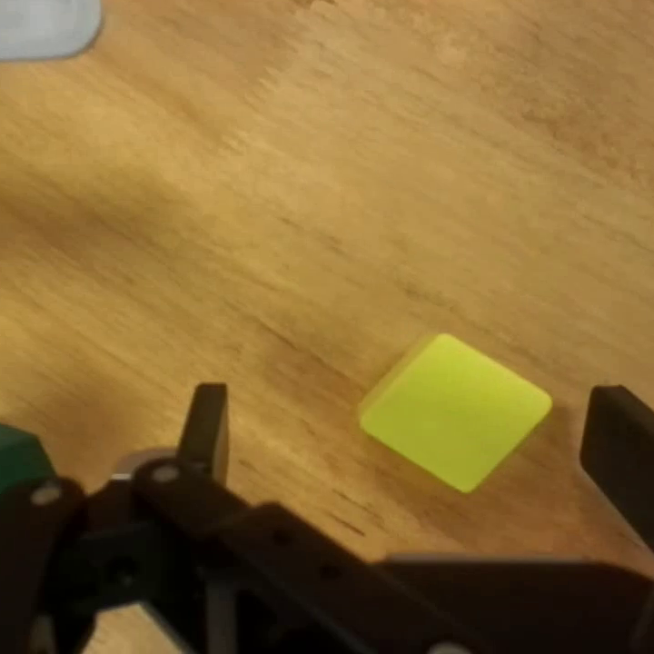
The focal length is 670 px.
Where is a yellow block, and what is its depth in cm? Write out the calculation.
Location: (452, 410)
Edge pixels: (391, 372), (513, 448)
Span in the image = sqrt((513 - 391)**2 + (448 - 372)**2) = 144 px
True span ~ 3.1 cm
Distance from the camera = focal length * true span / span in the image = 670 * 3.1 / 144 = 14.4 cm
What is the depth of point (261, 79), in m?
0.18
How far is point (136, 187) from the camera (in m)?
0.19
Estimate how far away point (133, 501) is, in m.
0.11
